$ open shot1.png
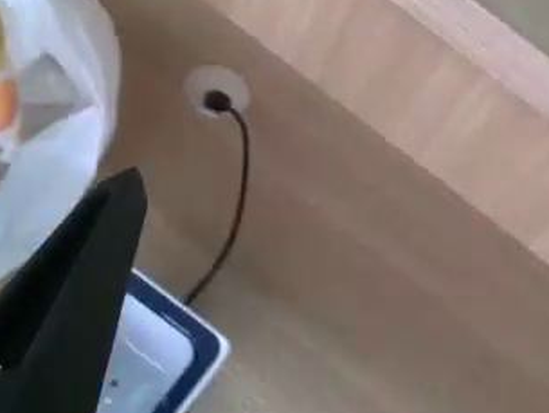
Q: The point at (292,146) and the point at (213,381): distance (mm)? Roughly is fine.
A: 219
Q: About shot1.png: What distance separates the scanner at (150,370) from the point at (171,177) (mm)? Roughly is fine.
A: 158
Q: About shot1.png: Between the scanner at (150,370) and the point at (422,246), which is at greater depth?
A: point at (422,246)
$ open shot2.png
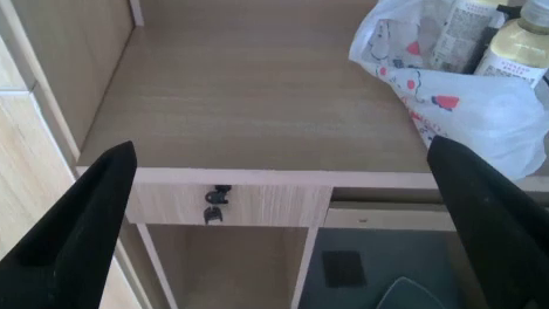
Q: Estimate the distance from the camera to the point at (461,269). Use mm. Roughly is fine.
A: 1077
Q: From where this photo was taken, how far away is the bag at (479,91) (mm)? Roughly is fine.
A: 413
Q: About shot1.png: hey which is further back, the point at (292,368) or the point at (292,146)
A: point at (292,146)
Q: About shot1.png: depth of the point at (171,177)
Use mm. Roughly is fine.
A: 489
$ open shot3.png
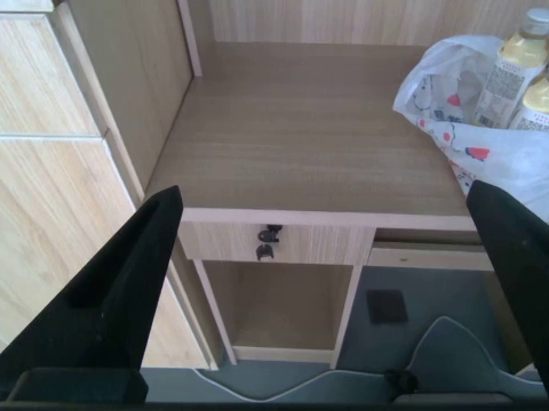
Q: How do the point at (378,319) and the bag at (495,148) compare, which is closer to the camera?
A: bag at (495,148)
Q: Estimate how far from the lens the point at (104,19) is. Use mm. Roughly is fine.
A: 380
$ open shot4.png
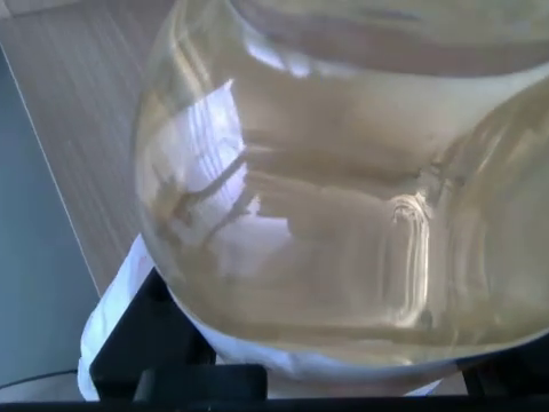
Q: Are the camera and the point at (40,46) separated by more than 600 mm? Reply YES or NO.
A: NO
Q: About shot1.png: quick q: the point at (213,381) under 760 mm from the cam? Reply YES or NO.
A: YES
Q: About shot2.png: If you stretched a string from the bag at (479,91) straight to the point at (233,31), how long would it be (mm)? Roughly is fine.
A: 383
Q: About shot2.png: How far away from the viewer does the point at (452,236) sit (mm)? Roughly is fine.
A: 1158
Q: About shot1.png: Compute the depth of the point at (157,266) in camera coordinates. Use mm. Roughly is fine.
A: 453
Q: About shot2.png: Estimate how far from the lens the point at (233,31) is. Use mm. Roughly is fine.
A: 636
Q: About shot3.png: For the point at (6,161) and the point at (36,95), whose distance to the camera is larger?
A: point at (6,161)
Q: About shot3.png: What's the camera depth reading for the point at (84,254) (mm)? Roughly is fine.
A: 560
